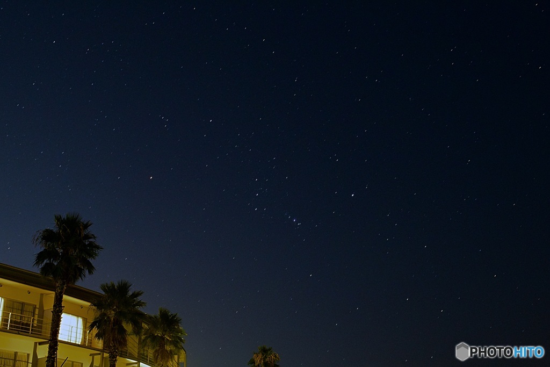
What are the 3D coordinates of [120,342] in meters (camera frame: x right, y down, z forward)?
(-8.84, 9.07, 32.16)

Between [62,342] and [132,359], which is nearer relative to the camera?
[62,342]

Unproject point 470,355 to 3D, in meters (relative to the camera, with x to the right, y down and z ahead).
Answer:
(15.08, 13.28, 43.28)

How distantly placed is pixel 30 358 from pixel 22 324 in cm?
201

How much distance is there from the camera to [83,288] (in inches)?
1400

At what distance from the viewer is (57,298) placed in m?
28.5

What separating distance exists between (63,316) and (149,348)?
7.01m

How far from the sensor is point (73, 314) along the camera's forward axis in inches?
1396

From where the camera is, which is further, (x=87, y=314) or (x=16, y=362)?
(x=87, y=314)

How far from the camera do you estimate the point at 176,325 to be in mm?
39281

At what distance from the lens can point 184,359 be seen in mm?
50375

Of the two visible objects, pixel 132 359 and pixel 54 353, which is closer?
pixel 54 353

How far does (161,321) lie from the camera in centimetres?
3862

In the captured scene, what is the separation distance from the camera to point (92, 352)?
35469 millimetres

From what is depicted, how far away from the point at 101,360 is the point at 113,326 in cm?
371

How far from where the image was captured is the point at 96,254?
30031 mm

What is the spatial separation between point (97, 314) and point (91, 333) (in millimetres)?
2023

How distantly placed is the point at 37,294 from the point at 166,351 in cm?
964

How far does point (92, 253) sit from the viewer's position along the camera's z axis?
98.1ft

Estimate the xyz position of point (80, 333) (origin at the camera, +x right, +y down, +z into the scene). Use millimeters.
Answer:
(-12407, 9576, 35906)

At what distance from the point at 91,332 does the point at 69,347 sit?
2.85 metres
